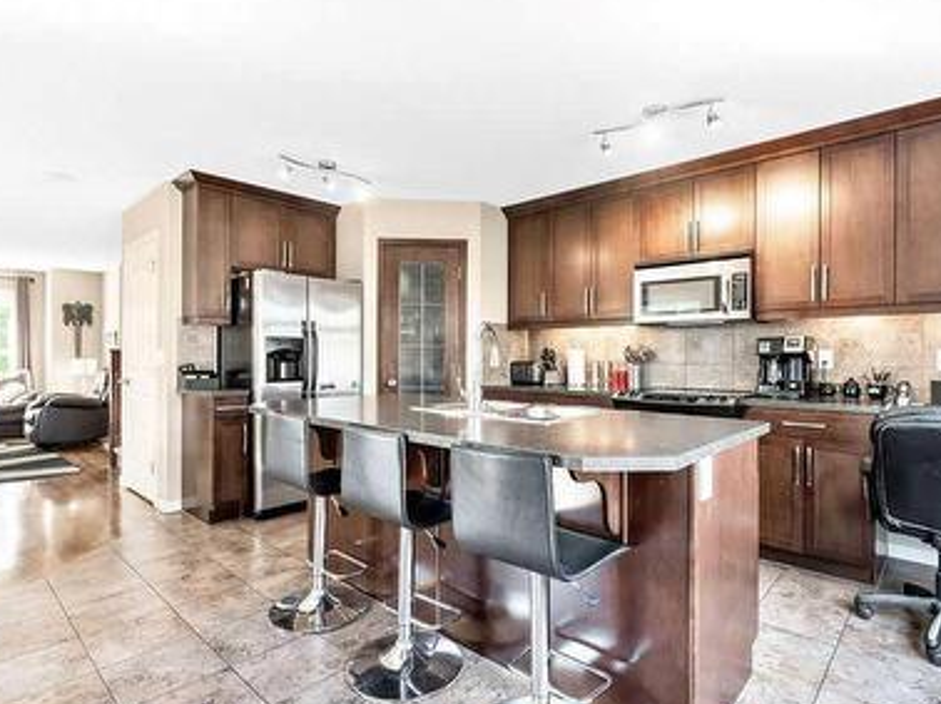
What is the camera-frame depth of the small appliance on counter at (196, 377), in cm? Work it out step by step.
Edge pixels: (177, 377), (219, 377)
True size across the view ≈ 31.4 cm
Size in the image = 219 - 177 = 42 px
Focal length ≈ 560 px
Distance = focal length * true size / size in the image = 560 * 31.4 / 42 = 418.7 cm
